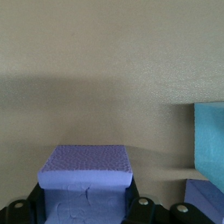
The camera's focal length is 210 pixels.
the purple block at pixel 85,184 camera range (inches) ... 5
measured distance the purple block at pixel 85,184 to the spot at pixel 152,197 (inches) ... 4
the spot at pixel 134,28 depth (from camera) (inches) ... 7
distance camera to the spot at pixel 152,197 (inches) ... 8
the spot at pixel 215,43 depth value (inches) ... 7
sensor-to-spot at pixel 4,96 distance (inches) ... 7
